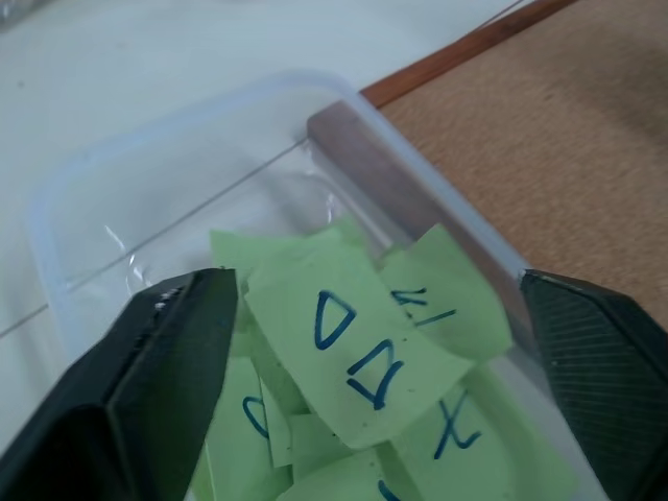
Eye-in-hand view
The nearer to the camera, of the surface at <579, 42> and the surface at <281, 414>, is the surface at <281, 414>.
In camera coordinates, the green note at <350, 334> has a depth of 15.5cm.
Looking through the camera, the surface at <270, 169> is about 22.7cm away.
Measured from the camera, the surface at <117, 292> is 18.8cm away.
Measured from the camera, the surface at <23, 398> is 16.4cm away.
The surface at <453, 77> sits 26.4cm from the camera.
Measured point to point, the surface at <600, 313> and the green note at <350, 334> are 9.4cm apart.
